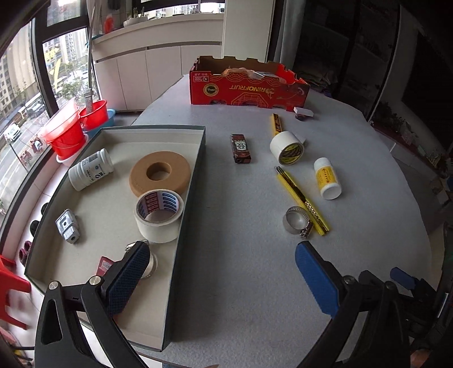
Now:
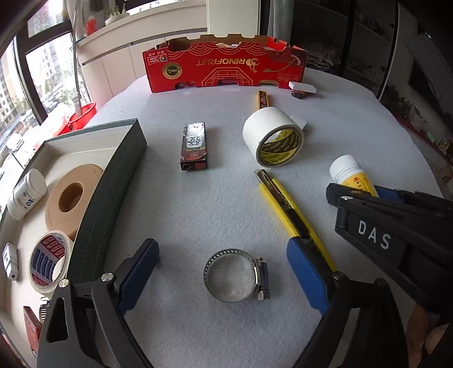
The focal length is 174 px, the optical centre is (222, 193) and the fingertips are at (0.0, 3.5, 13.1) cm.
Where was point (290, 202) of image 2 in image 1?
[294, 183]
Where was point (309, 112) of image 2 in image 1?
[307, 131]
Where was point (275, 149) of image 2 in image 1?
[286, 155]
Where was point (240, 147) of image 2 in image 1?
[266, 152]
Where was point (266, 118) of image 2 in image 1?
[285, 137]
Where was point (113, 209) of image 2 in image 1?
[196, 181]
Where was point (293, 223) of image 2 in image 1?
[297, 193]
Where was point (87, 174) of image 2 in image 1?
[170, 158]
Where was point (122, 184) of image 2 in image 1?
[199, 167]
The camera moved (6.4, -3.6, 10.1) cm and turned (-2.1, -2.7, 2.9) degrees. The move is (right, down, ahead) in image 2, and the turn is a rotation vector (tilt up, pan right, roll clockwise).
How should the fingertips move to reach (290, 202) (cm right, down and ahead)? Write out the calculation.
Same point in image 1: (294, 183)
Lens distortion: too large to triangulate
Depth by eye ≈ 12.6 cm
Right of the camera ≈ 5.2 cm
Down from the camera ≈ 0.7 cm
Offset = (right, down, depth) − fingertips = (5.2, 0.7, 12.6) − (0.0, 3.5, 13.1) = (5.2, -2.8, -0.5) cm
Between the fingers? no
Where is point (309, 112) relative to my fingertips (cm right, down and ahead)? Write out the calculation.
Same point in image 1: (307, 131)
Lens distortion: too large to triangulate
Depth by eye ≈ 22.2 cm
Right of the camera ≈ 13.4 cm
Down from the camera ≈ -12.4 cm
Offset = (right, down, depth) − fingertips = (13.4, -12.4, 22.2) − (0.0, 3.5, 13.1) = (13.4, -15.9, 9.1) cm
Between the fingers? no
